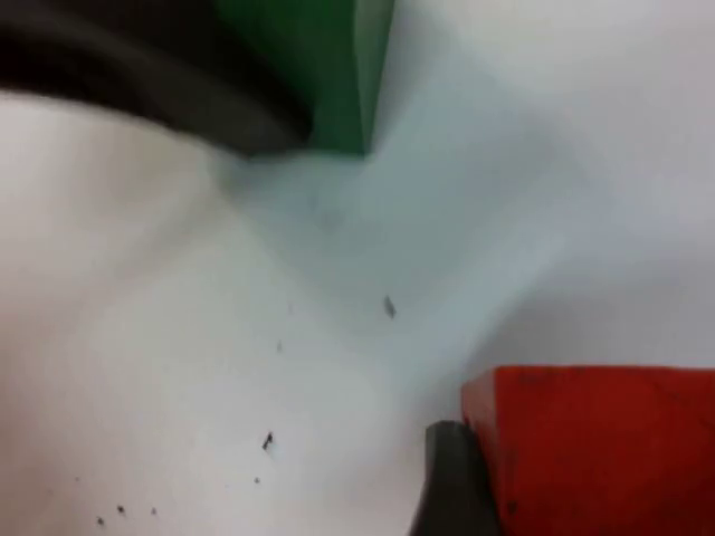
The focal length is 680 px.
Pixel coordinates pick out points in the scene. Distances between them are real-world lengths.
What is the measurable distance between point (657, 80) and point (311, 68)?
0.300 ft

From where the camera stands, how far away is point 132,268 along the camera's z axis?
16.4 centimetres

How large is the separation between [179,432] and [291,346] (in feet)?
0.105

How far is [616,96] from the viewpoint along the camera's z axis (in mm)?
165

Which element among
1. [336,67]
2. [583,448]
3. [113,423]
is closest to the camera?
[583,448]

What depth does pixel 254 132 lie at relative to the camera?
0.436ft

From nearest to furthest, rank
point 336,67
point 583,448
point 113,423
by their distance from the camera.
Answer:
point 583,448 → point 336,67 → point 113,423

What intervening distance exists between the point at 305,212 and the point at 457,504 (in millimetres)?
93

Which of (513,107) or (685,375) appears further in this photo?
(513,107)

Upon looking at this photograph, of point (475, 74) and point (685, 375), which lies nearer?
point (685, 375)

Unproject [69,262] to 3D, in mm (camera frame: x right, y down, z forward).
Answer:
(-69, -6, 166)

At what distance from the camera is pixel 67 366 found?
161 mm

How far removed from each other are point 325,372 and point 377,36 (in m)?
0.075

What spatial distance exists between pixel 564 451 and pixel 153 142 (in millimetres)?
126

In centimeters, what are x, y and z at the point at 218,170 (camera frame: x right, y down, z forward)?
(-3.4, -2.9, 16.8)

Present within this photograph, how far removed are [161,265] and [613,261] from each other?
0.106 meters

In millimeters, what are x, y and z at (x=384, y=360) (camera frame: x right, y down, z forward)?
(7, 17, 157)

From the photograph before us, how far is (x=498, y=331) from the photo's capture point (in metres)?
0.157

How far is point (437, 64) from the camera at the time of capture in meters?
0.169

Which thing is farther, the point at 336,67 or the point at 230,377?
the point at 230,377

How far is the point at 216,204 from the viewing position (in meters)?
0.166

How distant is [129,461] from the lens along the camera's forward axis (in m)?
0.156

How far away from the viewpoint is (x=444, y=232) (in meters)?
0.162
